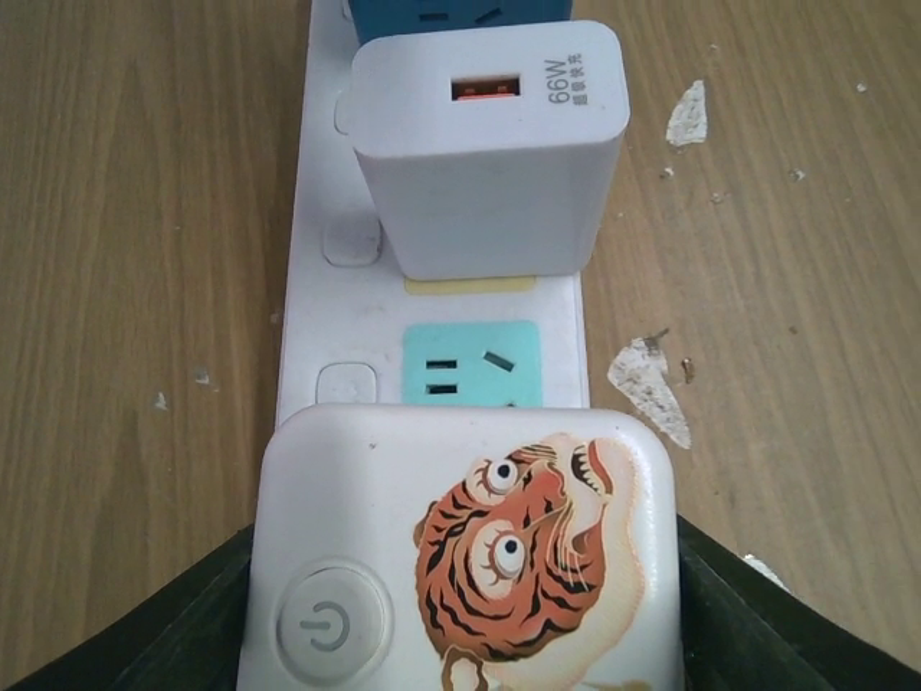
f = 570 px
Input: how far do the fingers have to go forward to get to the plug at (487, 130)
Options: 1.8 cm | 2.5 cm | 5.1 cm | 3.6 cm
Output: 3.6 cm
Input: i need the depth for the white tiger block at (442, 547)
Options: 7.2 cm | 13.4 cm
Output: 7.2 cm
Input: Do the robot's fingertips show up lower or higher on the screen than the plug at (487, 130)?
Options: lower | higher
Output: lower
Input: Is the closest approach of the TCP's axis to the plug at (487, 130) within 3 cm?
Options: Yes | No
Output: No
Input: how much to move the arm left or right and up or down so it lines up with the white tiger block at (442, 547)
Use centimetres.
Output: left 0.3 cm, then up 1.8 cm
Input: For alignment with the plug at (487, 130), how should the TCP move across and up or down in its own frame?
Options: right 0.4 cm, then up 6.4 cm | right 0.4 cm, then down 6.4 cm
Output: right 0.4 cm, then up 6.4 cm
